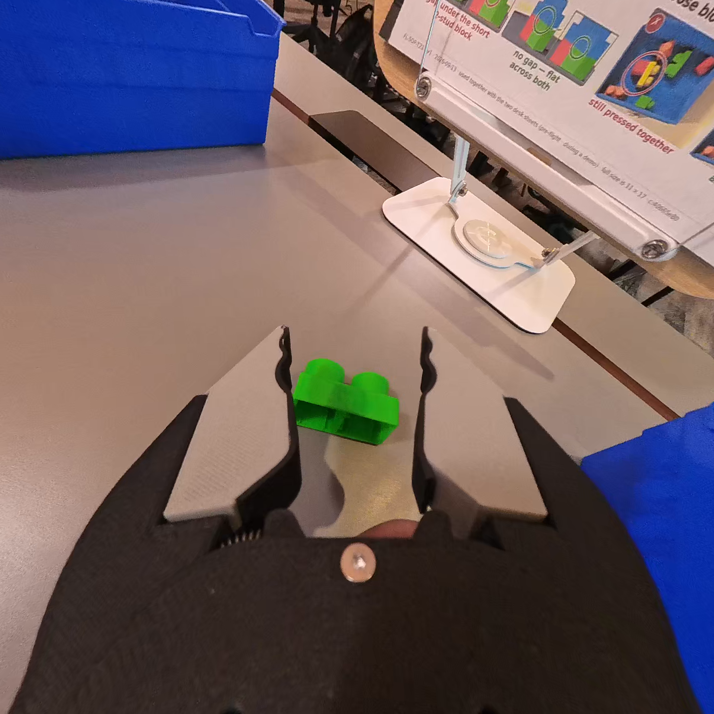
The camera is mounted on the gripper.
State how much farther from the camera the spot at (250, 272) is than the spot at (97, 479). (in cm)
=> 9.3 centimetres
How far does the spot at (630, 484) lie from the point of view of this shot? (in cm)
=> 18.0 centimetres
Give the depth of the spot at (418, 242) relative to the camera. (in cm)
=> 32.2 centimetres
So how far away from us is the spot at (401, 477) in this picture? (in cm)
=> 19.4 centimetres
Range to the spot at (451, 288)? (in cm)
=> 30.5 centimetres
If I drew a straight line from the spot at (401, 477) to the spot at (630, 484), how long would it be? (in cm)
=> 13.6 centimetres
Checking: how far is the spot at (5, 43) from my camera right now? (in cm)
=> 18.0 centimetres
